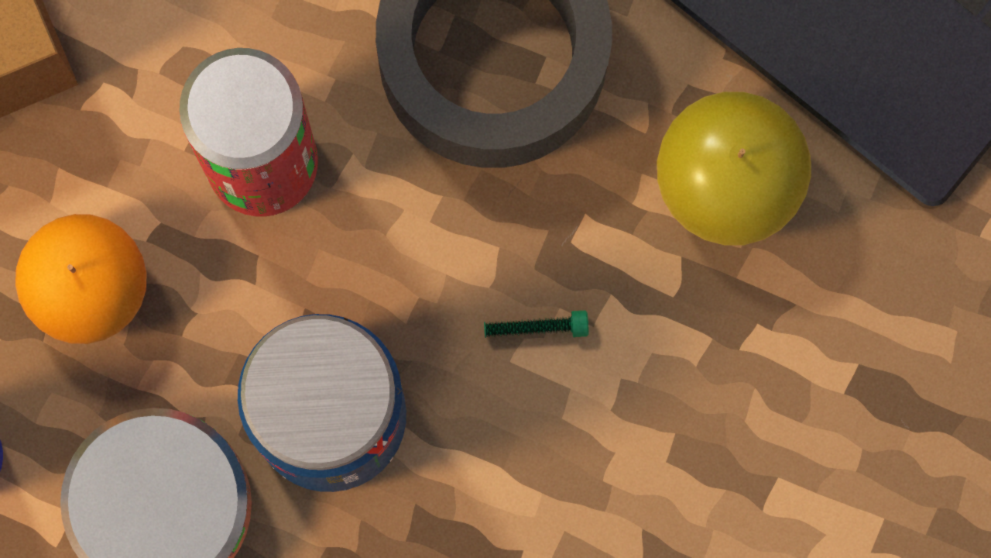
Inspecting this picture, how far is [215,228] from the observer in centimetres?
136.1

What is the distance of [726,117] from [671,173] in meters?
0.036

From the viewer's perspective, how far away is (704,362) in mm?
1354

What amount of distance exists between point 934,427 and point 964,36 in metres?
0.185

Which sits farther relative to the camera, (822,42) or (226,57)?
(822,42)

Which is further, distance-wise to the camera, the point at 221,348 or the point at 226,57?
the point at 221,348

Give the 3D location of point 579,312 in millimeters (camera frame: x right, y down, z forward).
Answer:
(39, 16, 1346)

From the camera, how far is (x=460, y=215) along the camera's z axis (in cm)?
136.3

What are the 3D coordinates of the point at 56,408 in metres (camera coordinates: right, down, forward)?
(-0.206, 0.061, 1.348)

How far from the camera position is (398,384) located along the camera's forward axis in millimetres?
1254

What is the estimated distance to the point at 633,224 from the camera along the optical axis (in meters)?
1.363

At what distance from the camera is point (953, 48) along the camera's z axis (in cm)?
136.4

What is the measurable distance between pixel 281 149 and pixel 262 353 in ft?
0.287

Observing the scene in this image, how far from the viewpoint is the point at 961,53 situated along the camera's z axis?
136.4cm

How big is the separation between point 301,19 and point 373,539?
25.0cm

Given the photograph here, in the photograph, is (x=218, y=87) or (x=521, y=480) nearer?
(x=218, y=87)

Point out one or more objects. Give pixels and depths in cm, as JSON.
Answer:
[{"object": "can", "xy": [156, 490], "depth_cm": 130.8}, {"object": "bolt", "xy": [543, 325], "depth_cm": 134.6}]

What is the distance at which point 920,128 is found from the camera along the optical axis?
135.8 cm
